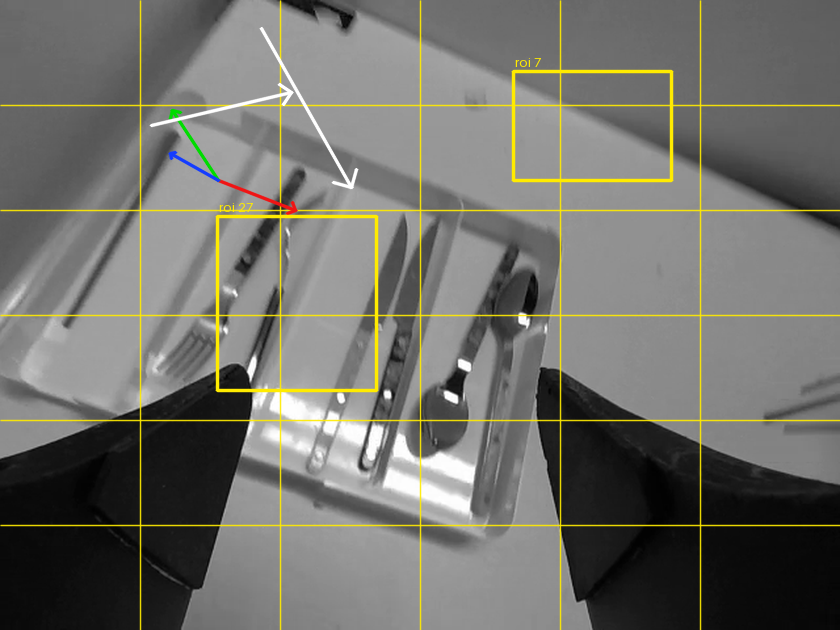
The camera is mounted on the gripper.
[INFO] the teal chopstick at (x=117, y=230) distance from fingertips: 34.7 centimetres
